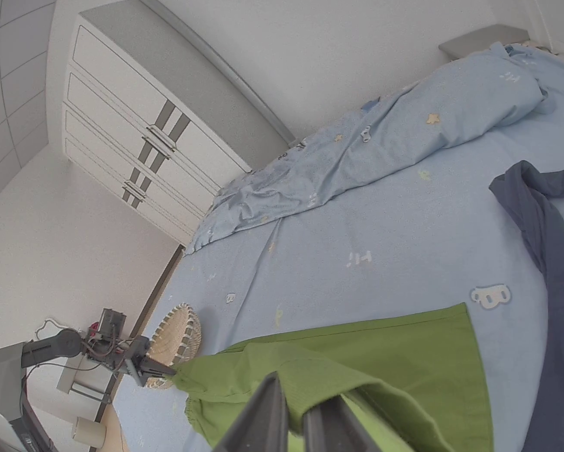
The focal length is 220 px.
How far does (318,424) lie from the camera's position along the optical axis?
5.2 centimetres

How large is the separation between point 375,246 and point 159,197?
6.583ft

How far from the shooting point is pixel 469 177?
13.16 inches

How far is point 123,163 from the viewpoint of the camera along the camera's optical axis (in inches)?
65.87

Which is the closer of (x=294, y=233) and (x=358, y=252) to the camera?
(x=358, y=252)

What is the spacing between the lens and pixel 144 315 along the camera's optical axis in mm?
2847

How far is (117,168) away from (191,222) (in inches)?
33.46

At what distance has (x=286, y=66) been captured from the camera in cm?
130.3

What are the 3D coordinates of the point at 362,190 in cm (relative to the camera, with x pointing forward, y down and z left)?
(53.4, -9.0, -19.6)

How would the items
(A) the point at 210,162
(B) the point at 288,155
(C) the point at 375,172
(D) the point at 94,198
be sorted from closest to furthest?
1. (C) the point at 375,172
2. (B) the point at 288,155
3. (A) the point at 210,162
4. (D) the point at 94,198

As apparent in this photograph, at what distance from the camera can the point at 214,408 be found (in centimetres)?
32.5

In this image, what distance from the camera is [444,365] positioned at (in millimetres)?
191

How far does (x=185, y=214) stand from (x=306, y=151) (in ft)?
5.104

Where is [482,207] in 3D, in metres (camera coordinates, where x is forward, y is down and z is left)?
(0.283, -0.040, -0.317)

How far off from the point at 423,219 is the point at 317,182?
329 millimetres

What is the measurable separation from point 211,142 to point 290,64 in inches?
27.72

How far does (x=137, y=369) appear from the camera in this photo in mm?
343

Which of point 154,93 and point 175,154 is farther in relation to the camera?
point 175,154

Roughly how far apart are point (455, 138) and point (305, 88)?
48.81 inches

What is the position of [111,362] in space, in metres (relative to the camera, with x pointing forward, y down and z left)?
(0.337, 0.264, 0.356)

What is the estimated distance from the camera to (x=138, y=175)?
1748 millimetres

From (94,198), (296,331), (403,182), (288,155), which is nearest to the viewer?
(296,331)

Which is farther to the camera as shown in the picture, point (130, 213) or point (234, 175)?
point (130, 213)
